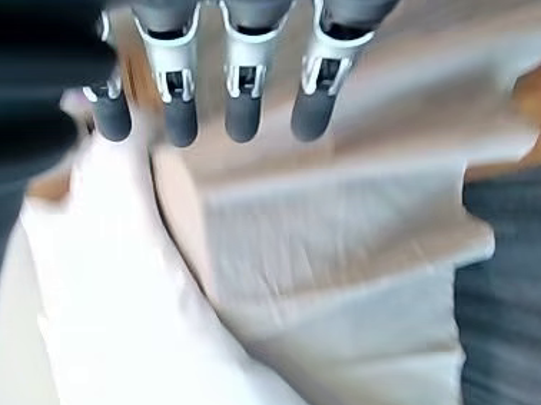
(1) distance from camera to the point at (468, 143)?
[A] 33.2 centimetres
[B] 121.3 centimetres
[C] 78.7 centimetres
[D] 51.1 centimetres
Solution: [D]
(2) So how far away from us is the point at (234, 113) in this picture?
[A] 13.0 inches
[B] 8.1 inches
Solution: [B]
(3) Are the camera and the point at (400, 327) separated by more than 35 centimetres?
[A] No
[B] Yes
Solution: [B]
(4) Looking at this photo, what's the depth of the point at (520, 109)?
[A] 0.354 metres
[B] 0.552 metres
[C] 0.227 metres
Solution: [B]
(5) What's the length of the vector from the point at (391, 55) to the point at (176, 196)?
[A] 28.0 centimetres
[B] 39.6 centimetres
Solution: [A]
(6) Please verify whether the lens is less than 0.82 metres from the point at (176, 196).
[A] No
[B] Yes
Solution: [B]
